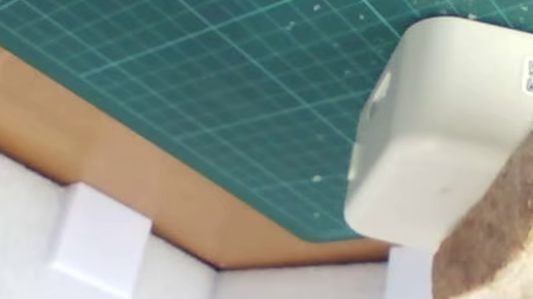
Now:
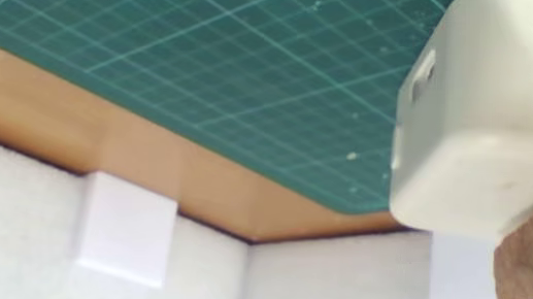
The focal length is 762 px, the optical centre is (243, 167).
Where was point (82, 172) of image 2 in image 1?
[65, 182]
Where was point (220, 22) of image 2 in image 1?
[205, 36]
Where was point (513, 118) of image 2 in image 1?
[449, 127]
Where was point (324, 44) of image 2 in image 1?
[295, 64]
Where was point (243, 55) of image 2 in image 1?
[224, 69]
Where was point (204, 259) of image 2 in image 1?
[173, 278]
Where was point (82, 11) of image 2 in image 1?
[84, 17]
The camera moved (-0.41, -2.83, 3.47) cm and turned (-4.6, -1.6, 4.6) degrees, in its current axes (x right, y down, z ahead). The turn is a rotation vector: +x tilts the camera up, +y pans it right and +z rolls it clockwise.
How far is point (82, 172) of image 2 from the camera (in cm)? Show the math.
In image 1: (65, 182)
Lens distortion: small
Without the rotation = (65, 182) rotated by (4.6, 1.6, -4.6) degrees = (86, 134)
Disparity in y = 134 - 172 = -38 px
Pixels from centre = 134 - 167 = -33 px
Depth = (focal length × move down - pixels from centre × move ahead) / disparity = (762 × (-2.83) - (-33) × 3.47) / (-38) = (-2156.46 - (-114.51)) / (-38) = -2041.95 / (-38) = 53.7 cm
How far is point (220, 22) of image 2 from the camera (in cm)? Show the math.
In image 1: (205, 36)
Lens distortion: small
Without the rotation = (205, 36) rotated by (4.6, 1.6, -4.6) degrees = (213, -25)
Disparity in y = -25 - 22 = -47 px
Pixels from centre = -25 - 167 = -192 px
Depth = (focal length × move down - pixels from centre × move ahead) / disparity = (762 × (-2.83) - (-192) × 3.47) / (-47) = (-2156.46 - (-666.24)) / (-47) = -1490.22 / (-47) = 31.7 cm
